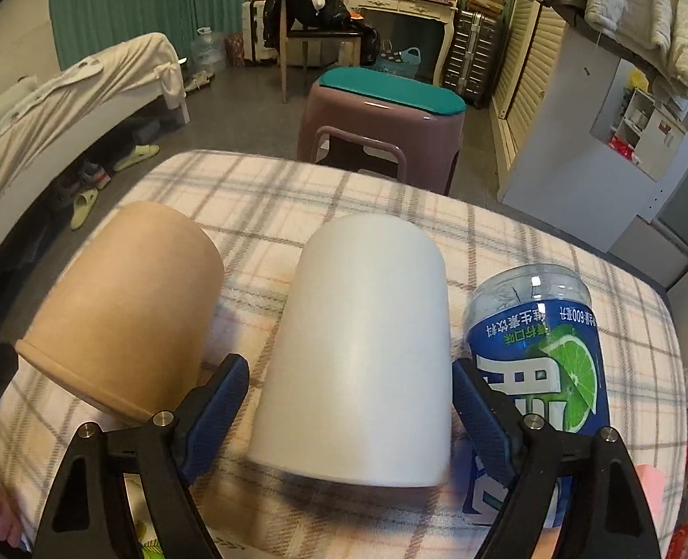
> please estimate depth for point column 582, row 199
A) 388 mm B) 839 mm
B)
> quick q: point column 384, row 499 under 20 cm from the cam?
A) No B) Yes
B)
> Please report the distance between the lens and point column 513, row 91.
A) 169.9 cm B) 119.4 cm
B)
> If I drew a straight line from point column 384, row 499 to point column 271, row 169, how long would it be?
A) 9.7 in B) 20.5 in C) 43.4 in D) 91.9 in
A)
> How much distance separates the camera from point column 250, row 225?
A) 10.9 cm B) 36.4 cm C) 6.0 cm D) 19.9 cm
D)
